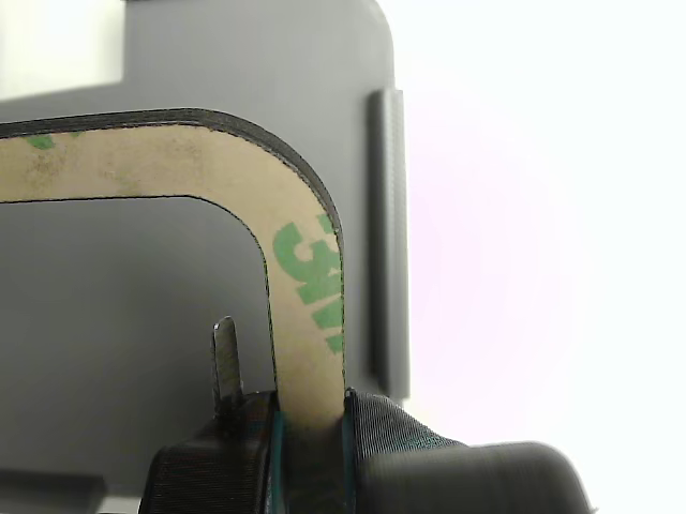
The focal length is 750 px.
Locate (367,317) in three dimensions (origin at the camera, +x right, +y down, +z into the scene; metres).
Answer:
(0.004, 0.013, 0.222)

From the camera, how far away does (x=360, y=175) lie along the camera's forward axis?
216 millimetres

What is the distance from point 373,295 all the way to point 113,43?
11.6 centimetres

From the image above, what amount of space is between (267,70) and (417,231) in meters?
0.07

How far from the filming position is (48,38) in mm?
215

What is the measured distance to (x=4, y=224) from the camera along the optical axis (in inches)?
8.86

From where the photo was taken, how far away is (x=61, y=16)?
0.21 m

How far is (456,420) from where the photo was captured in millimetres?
262

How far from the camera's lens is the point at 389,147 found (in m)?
0.21

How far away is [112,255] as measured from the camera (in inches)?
9.01

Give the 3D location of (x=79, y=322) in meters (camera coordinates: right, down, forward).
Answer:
(-0.093, 0.016, 0.233)

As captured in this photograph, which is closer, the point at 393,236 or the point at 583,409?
the point at 393,236

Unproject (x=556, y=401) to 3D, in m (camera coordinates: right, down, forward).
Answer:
(0.075, 0.048, 0.264)

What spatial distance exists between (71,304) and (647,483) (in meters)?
0.23

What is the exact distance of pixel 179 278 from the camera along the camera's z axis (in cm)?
23.0

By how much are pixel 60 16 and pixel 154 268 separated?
9.3 centimetres

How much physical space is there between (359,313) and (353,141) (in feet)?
0.17

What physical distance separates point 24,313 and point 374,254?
0.12 meters

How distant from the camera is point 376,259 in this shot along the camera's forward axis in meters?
0.22
